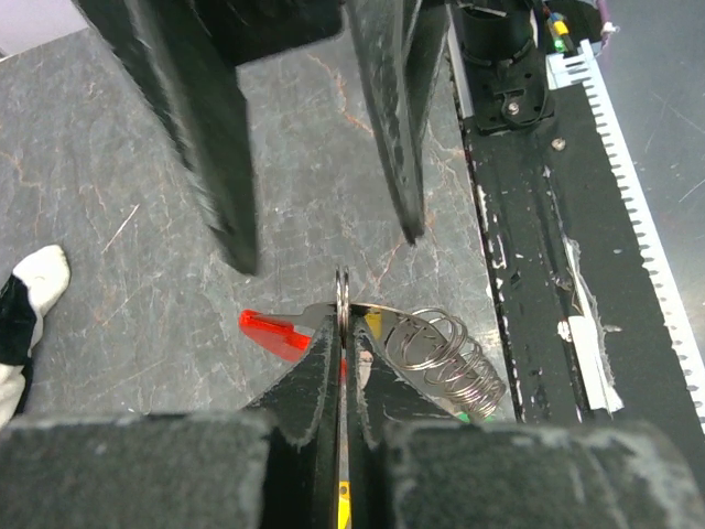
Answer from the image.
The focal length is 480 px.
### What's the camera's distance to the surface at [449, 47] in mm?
500 mm

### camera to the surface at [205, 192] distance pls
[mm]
115 mm

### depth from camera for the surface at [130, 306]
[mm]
497 mm

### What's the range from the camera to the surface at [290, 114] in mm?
533 mm

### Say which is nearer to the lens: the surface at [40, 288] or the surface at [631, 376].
the surface at [631, 376]

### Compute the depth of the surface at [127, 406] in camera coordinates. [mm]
455 mm

